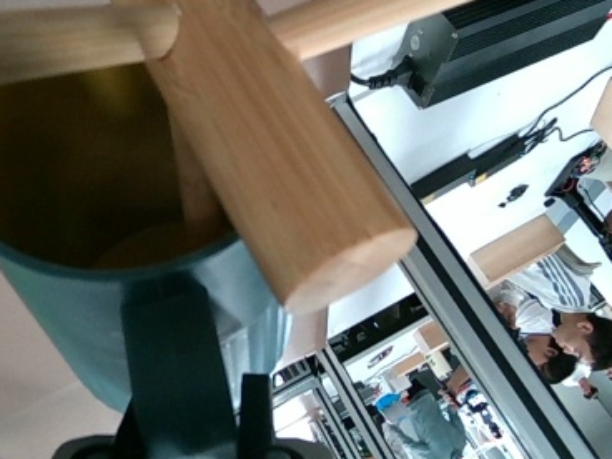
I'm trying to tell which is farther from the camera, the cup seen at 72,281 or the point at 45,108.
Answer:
the point at 45,108
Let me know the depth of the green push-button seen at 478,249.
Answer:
no green push-button in view
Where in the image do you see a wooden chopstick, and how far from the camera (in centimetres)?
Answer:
no wooden chopstick in view
